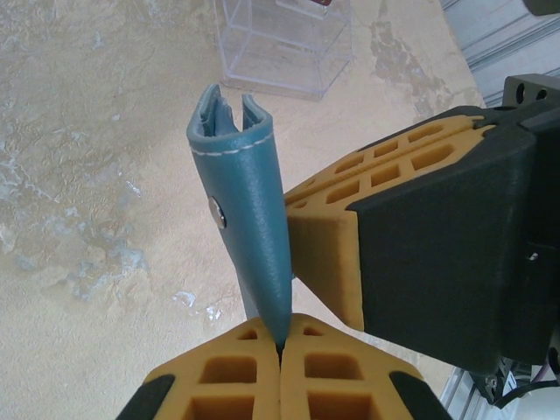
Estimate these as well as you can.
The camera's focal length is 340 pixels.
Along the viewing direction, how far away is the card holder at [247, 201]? 2.4 in
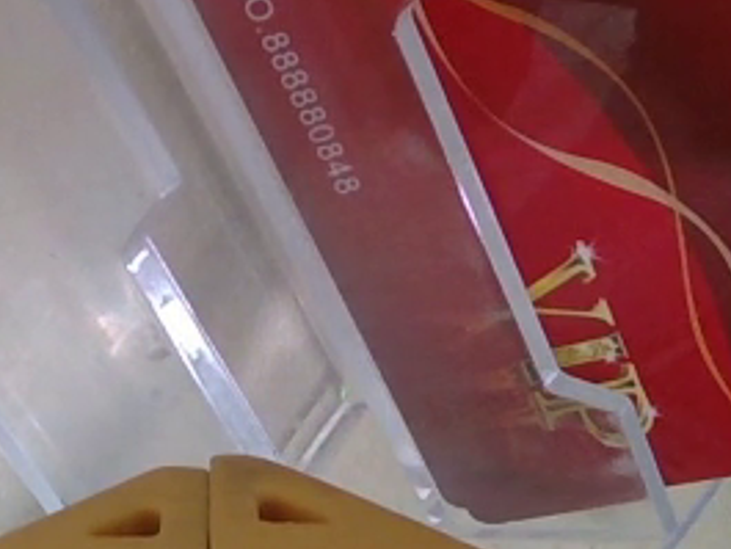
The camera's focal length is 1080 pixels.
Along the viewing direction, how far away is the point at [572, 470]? 5.5 in
